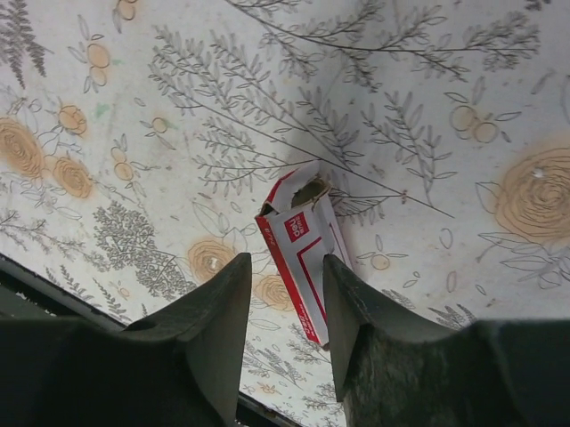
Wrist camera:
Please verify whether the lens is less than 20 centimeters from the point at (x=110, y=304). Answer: no
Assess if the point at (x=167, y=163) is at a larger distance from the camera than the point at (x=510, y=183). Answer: yes
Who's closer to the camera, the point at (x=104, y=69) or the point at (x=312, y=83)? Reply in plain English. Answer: Of the two, the point at (x=104, y=69) and the point at (x=312, y=83), the one nearest the camera is the point at (x=312, y=83).
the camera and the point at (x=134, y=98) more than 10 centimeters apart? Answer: yes
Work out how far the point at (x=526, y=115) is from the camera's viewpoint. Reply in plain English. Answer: In this image, the depth of the point at (x=526, y=115) is roughly 12.7 centimeters.
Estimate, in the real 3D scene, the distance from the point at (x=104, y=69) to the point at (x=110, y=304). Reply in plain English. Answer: Measured point to point, the point at (x=104, y=69) and the point at (x=110, y=304) are 17.8 centimeters apart.
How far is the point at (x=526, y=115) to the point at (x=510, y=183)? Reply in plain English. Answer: Measured point to point, the point at (x=526, y=115) and the point at (x=510, y=183) are 2.7 centimeters apart.
